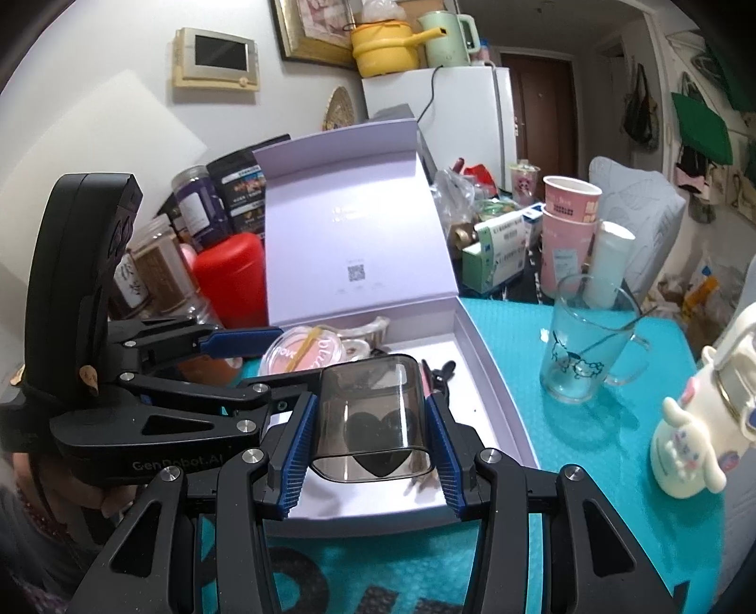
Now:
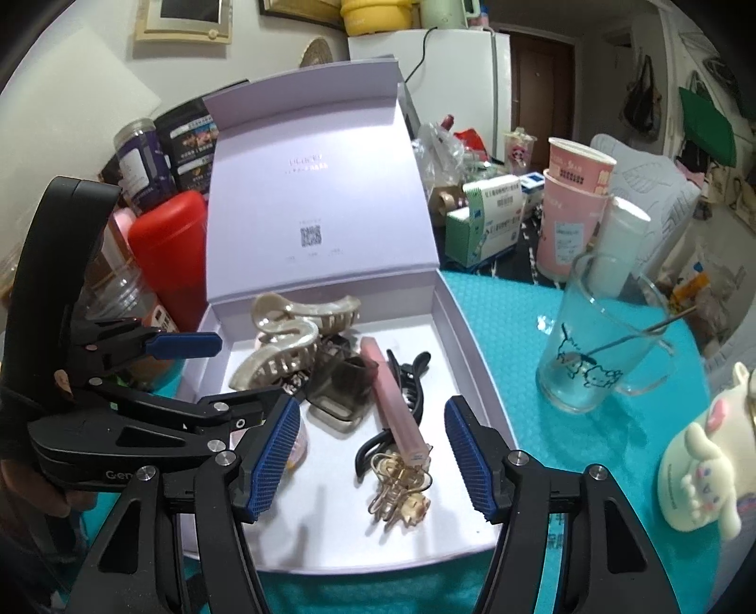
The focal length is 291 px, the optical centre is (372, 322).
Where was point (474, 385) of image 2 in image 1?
[490, 385]
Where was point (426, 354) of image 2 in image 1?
[452, 363]
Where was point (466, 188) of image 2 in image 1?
[477, 227]
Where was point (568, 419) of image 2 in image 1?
[566, 407]
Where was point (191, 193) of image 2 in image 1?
[249, 235]
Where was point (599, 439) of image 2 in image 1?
[595, 423]
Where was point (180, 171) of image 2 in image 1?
[233, 213]
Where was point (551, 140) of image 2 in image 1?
[545, 179]
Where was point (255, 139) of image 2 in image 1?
[300, 189]
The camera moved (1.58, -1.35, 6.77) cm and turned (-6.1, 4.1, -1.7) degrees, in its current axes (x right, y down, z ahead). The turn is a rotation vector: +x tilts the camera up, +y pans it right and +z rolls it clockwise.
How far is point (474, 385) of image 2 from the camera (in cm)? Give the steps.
Match in image 1: (490, 385)
Lens distortion: too large to triangulate
Depth by eye ≈ 19.2 cm
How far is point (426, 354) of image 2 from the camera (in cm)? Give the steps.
Match in image 1: (452, 363)
Lens distortion: small
Corrected for the turn = (452, 363) rotated by (6.1, -4.1, 1.7) degrees = (429, 333)
Shift in y = 333 - 354 = -21 px
Pixels from centre = 333 - 322 = 11 px
Depth = (focal length * move down - pixels from centre * move ahead) / shift = (291 * (-1.35) - 11 * 6.77) / (-21) = (-392.85 - 74.47) / (-21) = -467.32 / (-21) = 22.3 cm
